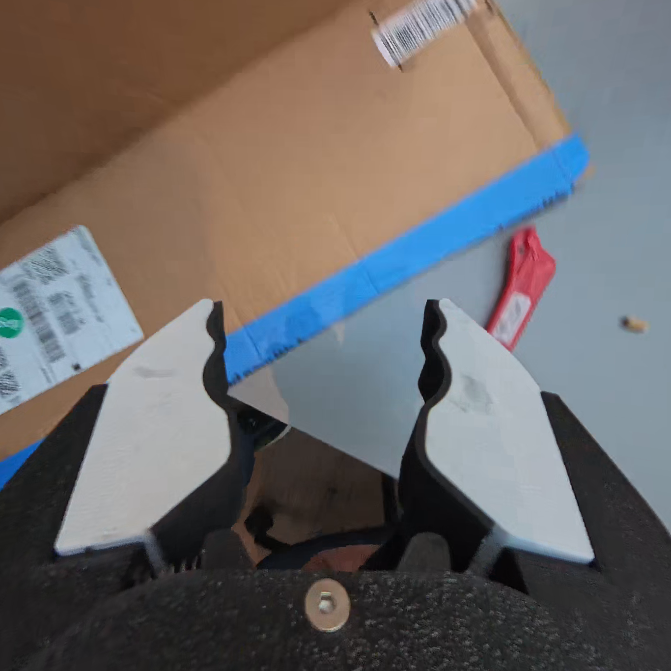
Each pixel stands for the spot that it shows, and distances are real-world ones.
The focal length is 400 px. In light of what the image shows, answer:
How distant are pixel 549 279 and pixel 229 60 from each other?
283 millimetres

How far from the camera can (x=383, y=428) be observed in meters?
0.310

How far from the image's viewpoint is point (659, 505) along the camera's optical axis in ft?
0.983

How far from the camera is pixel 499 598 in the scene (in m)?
0.052

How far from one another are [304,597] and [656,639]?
0.045 meters

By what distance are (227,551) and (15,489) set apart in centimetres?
3.9

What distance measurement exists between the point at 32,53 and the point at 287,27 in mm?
166

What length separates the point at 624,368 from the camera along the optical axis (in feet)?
0.988

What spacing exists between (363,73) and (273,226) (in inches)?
5.27

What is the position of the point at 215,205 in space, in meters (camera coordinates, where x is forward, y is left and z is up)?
(0.309, 0.096, 0.104)

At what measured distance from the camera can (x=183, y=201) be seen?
0.310m

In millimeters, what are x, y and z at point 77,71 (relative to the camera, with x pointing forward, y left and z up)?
(232, 156, 159)

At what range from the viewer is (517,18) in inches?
11.94

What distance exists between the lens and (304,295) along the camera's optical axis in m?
0.310

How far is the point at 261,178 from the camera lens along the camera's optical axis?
1.006 feet

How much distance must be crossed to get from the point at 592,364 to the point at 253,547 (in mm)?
963

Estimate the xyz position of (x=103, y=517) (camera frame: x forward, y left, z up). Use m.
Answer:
(0.062, 0.037, -0.029)

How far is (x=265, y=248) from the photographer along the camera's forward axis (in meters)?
0.310
